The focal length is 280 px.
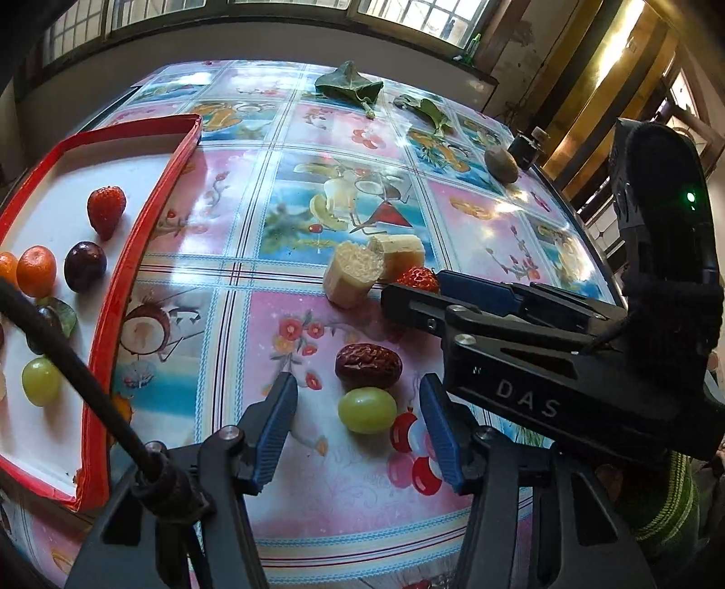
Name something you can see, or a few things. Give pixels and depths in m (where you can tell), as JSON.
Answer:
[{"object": "dark plum", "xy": [85, 266]}, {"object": "red-rimmed tray", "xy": [136, 254], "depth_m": 0.113}, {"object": "green grape", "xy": [367, 410], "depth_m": 0.109}, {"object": "wrinkled red date", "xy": [368, 366], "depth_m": 0.121}]

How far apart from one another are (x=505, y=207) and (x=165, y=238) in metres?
0.34

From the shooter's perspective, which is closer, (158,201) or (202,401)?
(202,401)

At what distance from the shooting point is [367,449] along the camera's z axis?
0.12m

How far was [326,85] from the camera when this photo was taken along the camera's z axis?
0.33 m

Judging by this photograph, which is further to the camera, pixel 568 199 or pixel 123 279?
pixel 568 199

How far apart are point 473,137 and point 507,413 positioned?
511mm

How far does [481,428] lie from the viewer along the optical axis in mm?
76

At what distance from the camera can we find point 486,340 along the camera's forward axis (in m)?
0.08

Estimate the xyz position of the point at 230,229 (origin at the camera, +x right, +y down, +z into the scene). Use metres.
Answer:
(-0.082, -0.049, 0.159)

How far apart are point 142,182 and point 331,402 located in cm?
21.5

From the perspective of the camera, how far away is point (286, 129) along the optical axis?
240 mm

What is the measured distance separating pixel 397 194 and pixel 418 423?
0.598 feet

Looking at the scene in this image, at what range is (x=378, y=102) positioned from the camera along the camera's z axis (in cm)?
36.3

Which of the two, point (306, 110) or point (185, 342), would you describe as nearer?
point (185, 342)

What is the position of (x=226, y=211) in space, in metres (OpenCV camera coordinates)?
(-0.089, -0.064, 0.165)

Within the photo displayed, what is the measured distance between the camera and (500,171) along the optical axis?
311 mm

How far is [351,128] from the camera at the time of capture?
274mm
